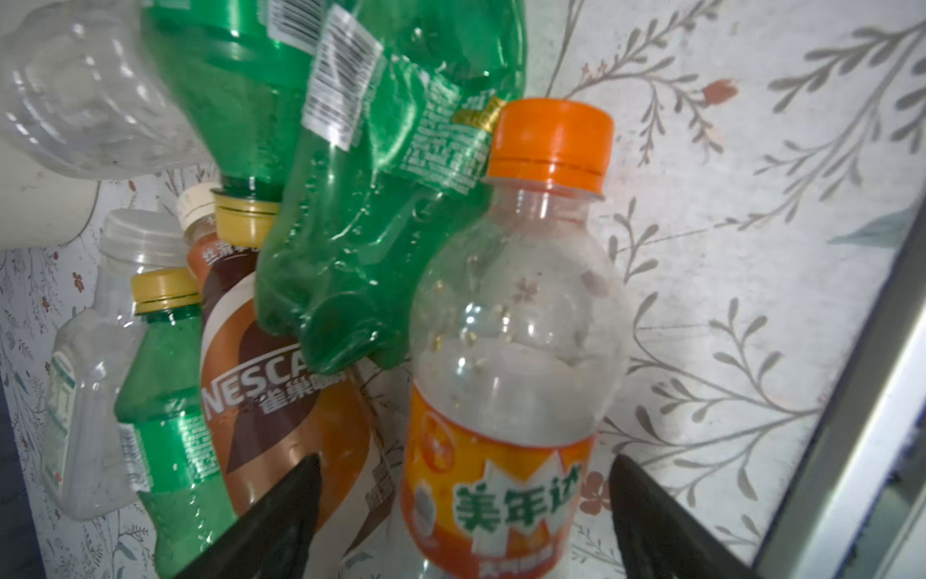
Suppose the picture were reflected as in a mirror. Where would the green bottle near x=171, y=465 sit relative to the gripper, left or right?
Right
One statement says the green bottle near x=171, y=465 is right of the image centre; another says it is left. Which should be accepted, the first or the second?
The second
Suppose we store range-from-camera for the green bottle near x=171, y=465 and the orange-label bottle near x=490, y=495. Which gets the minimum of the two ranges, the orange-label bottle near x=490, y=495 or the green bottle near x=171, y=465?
The orange-label bottle
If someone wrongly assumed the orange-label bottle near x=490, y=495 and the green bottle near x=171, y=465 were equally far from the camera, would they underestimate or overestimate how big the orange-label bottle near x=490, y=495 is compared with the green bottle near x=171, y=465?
Overestimate
